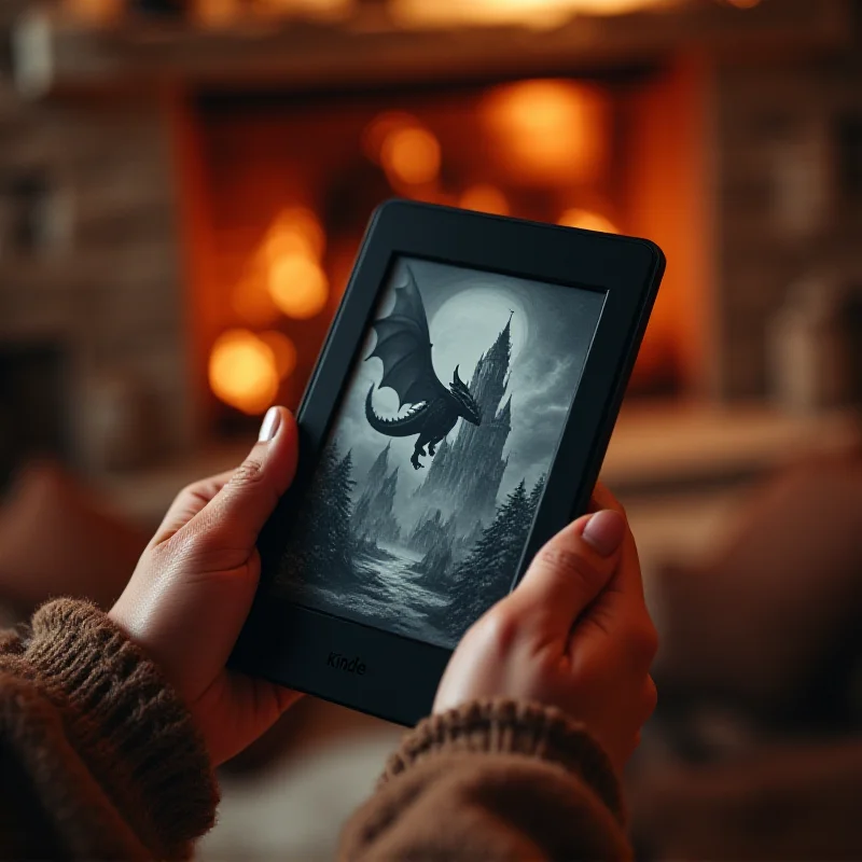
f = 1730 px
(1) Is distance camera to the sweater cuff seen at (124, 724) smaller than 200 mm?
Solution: no
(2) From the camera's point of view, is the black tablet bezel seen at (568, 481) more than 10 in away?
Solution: yes
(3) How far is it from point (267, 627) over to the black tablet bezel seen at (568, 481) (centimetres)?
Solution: approximately 10.9 cm
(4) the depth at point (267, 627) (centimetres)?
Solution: approximately 55.5 cm
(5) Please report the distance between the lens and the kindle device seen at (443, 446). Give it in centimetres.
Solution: approximately 54.9 cm
